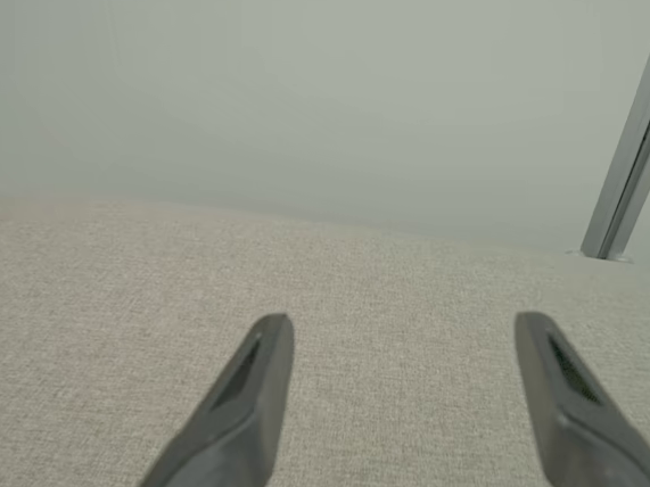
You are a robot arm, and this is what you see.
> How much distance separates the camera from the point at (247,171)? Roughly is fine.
76 cm
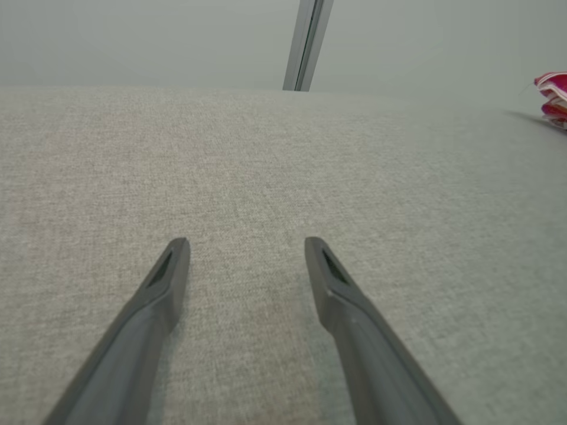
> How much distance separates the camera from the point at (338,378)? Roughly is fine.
9 cm
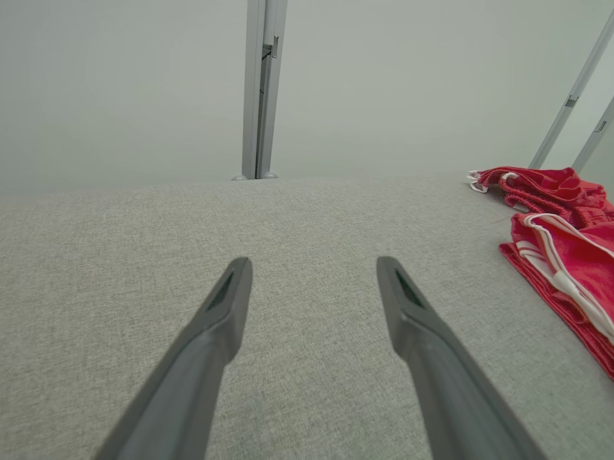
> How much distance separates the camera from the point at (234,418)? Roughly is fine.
14 cm
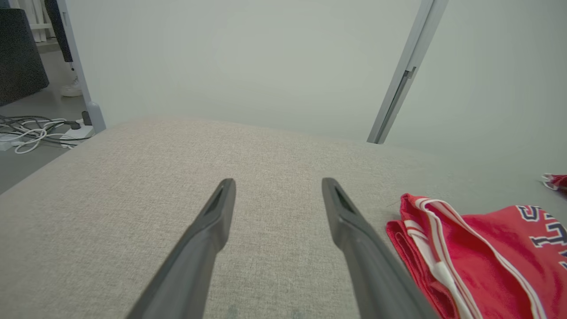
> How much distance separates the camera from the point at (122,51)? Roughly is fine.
64 cm
